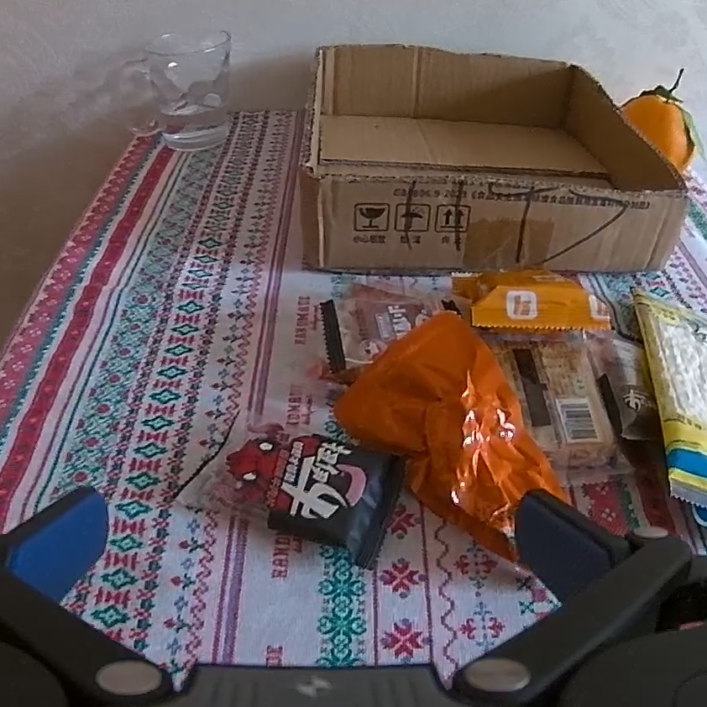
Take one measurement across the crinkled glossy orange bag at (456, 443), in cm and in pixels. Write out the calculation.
Real size ≈ 6.2 cm
Edges: (412, 491), (510, 387)
Size in the image = √((510 − 412)² + (491 − 387)²) = 143 px
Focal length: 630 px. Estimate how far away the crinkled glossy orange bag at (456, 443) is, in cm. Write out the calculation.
Depth = focal length × real size ÷ size in the image = 630 × 6.2 ÷ 143 = 27.3 cm
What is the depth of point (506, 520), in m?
0.24
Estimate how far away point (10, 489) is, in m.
0.27
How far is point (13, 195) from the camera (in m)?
0.64
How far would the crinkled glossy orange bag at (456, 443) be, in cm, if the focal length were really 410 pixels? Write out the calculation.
Depth = focal length × real size ÷ size in the image = 410 × 6.2 ÷ 143 = 17.8 cm
